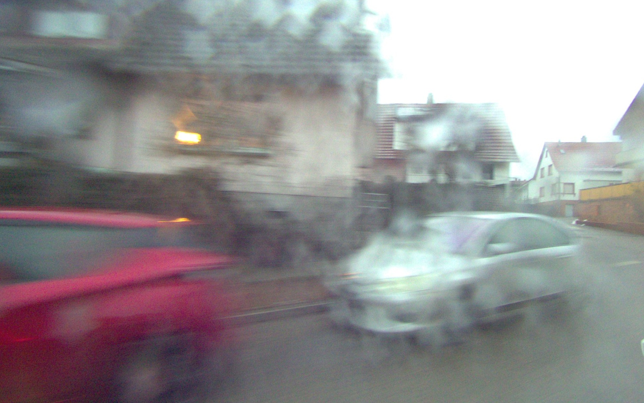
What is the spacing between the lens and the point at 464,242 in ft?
13.5

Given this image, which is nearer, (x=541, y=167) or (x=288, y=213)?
(x=288, y=213)

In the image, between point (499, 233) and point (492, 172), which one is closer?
point (499, 233)

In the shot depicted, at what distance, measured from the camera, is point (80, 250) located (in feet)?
7.90

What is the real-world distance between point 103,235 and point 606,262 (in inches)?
458

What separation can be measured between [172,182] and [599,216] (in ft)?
104

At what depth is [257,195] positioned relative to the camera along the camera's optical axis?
26.2ft

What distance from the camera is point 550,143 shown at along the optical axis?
46781 mm

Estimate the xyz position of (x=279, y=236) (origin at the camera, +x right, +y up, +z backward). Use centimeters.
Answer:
(-81, -64, -654)

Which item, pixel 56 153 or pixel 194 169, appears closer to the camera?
pixel 194 169

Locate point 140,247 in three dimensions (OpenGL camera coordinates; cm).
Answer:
(-130, -32, -247)

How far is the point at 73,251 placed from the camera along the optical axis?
2.35 meters

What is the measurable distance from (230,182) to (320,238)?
2.53 metres

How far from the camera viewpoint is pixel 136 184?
17.8ft

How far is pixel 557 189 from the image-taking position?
4363cm

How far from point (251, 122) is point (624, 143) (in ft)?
114

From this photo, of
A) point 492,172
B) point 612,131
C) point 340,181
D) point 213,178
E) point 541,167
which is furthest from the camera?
point 541,167

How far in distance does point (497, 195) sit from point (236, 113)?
851cm

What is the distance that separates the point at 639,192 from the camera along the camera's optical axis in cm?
1882

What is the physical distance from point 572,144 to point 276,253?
5326 cm

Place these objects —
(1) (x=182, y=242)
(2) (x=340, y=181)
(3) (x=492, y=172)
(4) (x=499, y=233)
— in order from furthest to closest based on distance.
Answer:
(3) (x=492, y=172)
(2) (x=340, y=181)
(4) (x=499, y=233)
(1) (x=182, y=242)

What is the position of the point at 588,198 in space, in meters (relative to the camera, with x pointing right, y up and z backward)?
(21.73, 0.27, -27.65)

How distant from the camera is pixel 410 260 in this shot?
157 inches
